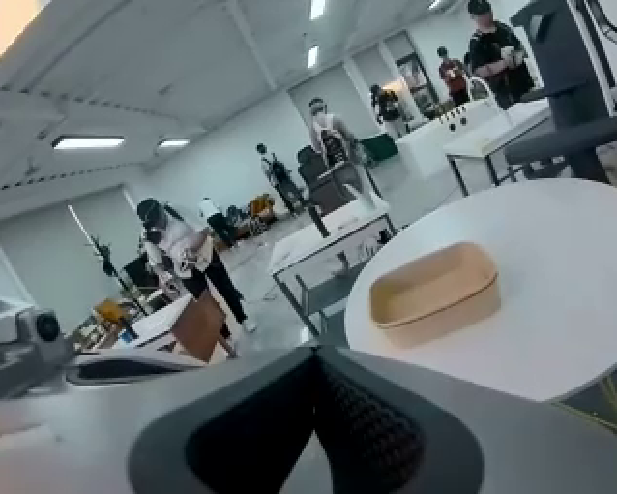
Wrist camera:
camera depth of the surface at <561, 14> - 63 cm
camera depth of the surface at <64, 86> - 205 cm
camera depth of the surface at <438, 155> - 362 cm
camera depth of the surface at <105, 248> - 438 cm
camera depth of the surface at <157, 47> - 239 cm
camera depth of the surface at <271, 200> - 488 cm
